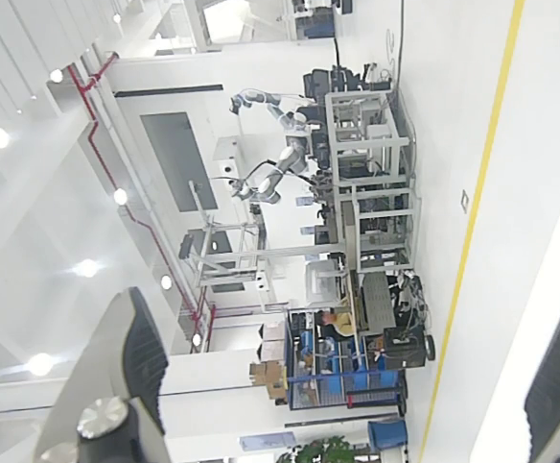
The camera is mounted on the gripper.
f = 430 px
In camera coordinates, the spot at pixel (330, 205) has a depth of 4.45 meters.
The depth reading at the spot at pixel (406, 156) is 4.15 meters.
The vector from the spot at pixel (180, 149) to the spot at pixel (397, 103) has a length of 3.59 meters.
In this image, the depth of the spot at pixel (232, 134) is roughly 6.51 meters.
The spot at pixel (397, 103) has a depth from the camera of 4.47 meters.
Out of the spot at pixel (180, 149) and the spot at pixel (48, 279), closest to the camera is the spot at pixel (48, 279).
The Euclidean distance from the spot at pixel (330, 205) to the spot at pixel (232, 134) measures 2.62 meters.
